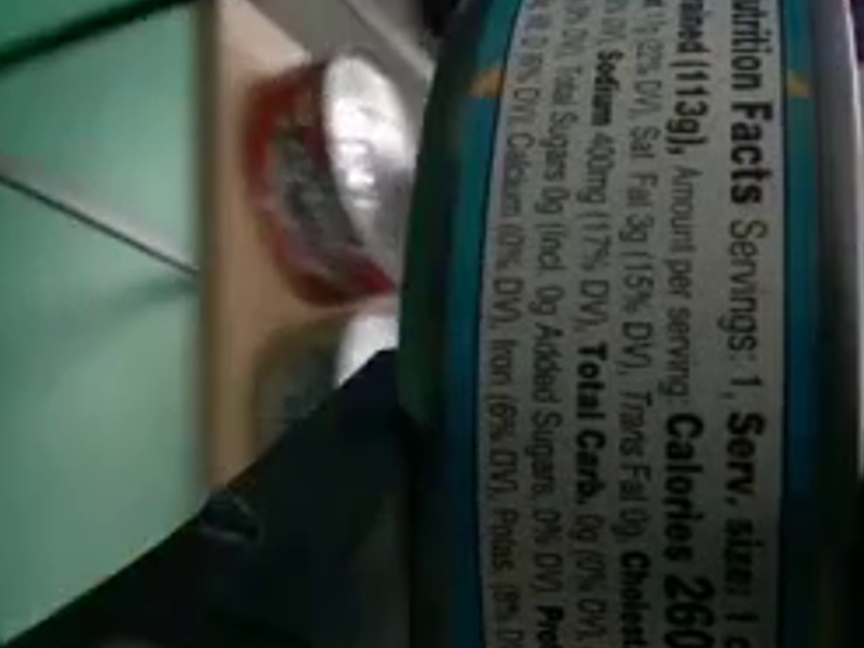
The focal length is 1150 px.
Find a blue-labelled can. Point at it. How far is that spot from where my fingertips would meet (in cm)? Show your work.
Where the fingertips would meet: pixel (612, 409), depth ≈ 10.9 cm
Blue-labelled can: pixel (620, 345), depth ≈ 8.2 cm
Ahead = object depth − fingertip depth = 8.2 − 10.9 = -2.7 cm
Right of the fingertips ≈ -0.2 cm
Down from the fingertips ≈ -0.9 cm
Distance = √(ahead² + right² + down²) = √((-2.7)² + (-0.2)² + (-0.9)²) = 2.9 cm
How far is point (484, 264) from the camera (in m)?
0.085
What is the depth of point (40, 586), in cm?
42.3
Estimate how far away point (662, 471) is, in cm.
8.1
